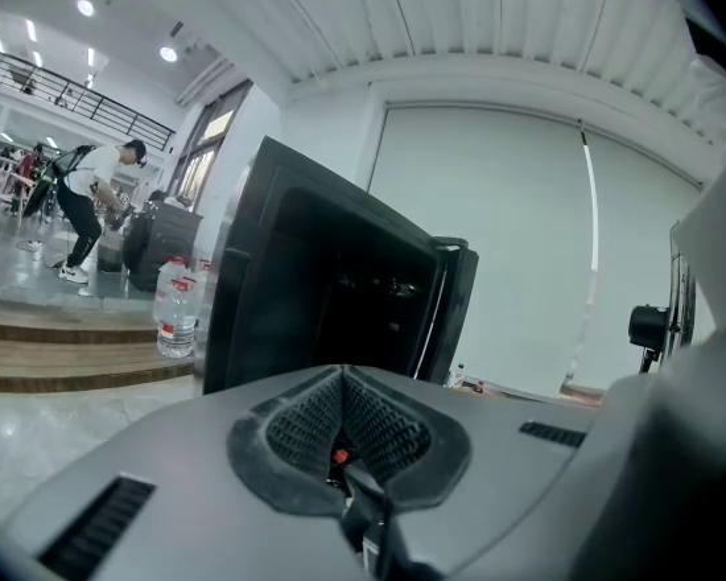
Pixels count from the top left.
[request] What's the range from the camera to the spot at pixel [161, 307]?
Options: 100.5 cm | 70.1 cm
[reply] 100.5 cm
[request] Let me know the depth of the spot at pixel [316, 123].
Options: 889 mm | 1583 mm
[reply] 1583 mm
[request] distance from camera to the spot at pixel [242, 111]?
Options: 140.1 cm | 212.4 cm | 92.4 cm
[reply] 212.4 cm
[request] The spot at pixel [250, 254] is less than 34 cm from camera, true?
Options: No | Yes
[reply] Yes
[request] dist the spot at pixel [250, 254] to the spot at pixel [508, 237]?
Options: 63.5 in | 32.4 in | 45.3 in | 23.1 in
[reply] 63.5 in
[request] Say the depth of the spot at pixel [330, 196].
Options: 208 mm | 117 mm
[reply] 208 mm
